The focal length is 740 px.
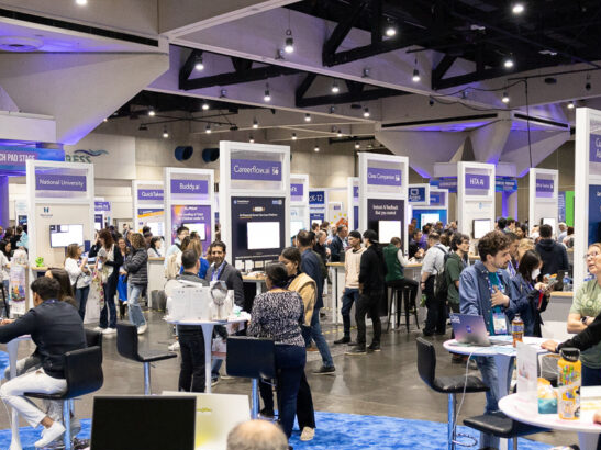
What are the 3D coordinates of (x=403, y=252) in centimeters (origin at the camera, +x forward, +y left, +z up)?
(1152, -161, -44)

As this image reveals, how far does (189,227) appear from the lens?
42.7ft

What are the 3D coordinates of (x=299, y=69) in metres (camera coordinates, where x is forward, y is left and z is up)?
(13.94, 0.03, 2.90)

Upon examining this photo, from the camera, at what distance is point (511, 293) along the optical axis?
631cm

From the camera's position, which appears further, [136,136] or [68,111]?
[136,136]

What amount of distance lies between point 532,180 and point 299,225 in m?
5.20

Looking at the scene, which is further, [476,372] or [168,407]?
[476,372]

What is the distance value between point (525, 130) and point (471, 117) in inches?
136

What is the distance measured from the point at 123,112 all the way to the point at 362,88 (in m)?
7.83

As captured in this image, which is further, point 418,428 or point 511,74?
point 511,74

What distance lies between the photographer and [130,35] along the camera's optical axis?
11.5m

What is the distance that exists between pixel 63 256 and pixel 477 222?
316 inches

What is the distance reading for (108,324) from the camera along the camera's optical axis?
10845 mm

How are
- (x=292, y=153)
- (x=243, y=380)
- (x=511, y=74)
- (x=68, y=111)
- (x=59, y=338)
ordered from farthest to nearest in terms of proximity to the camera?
(x=292, y=153) → (x=511, y=74) → (x=68, y=111) → (x=243, y=380) → (x=59, y=338)

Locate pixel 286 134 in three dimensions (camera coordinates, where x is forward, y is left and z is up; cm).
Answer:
(2551, 50, 311)

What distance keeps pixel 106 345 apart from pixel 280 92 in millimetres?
9248

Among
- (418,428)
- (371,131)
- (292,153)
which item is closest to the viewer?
(418,428)

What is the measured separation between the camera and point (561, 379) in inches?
111

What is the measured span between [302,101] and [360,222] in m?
7.38

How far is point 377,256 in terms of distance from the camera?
9.01 metres

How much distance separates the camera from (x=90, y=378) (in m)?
4.72

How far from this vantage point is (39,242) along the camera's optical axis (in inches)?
416

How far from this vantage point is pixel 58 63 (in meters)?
12.8
